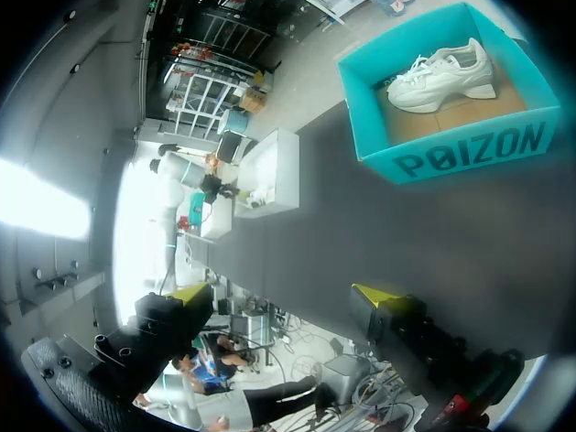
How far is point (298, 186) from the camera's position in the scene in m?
0.684

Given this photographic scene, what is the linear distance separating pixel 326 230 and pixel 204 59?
3.400m

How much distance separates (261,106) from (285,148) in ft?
9.379

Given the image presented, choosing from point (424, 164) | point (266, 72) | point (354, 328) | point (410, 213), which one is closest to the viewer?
point (424, 164)

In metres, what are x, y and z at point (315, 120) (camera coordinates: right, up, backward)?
(0.102, 0.350, -0.642)

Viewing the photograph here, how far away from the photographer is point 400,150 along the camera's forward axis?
0.241 metres

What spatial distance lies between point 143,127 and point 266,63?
351.0 cm

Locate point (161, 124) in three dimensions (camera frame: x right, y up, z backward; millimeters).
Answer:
(-3355, 2466, -3921)

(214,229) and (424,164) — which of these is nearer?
(424,164)

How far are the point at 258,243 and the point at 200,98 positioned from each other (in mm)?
3955

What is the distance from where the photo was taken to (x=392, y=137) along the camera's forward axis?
38.3 centimetres

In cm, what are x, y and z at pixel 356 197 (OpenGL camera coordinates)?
(17.7, 4.8, -47.6)

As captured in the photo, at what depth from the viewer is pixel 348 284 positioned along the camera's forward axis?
0.462 m

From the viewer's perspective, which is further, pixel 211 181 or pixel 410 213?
pixel 211 181

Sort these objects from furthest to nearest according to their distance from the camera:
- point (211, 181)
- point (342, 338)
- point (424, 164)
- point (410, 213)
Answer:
point (342, 338) > point (211, 181) > point (410, 213) > point (424, 164)

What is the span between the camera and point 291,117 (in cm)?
220.6

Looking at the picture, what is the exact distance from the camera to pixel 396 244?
1.219ft

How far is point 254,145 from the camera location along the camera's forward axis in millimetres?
1688

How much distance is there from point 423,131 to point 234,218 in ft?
3.674

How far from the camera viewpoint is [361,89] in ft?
1.197

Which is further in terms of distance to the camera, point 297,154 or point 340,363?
point 340,363

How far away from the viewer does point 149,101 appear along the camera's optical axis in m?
3.424

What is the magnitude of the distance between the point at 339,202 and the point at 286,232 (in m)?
0.266
